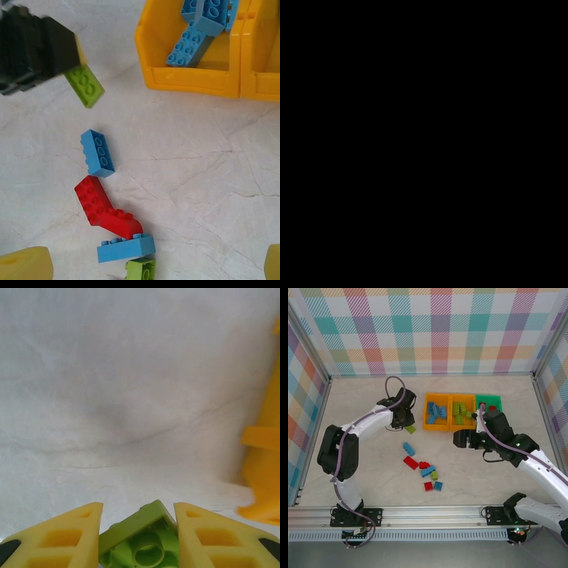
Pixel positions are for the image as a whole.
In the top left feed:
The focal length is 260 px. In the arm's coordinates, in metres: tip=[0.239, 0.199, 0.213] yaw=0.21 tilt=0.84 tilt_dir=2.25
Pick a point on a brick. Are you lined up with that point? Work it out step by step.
Brick: at (84, 83)
Spot straight below the gripper: (248, 240)
Offset right in the picture ≈ -0.162 m
Offset up in the picture ≈ 0.188 m
Picture right, in the arm's axes = (cos(yaw), sin(yaw)) = (cos(0.21), sin(0.21)) = (0.978, 0.208)
Picture up, in the arm's axes = (-sin(yaw), cos(yaw)) = (-0.208, 0.978)
Move = offset right × picture right + offset up × picture up = -0.162 × (0.978, 0.208) + 0.188 × (-0.208, 0.978) = (-0.198, 0.150) m
New position = tip + move = (0.239, 0.199) + (-0.198, 0.150) = (0.041, 0.349) m
Distance to move = √((-0.198)² + 0.150²) = 0.248 m
Lined up (within 0.02 m)? 0.248 ≥ 0.02, so no
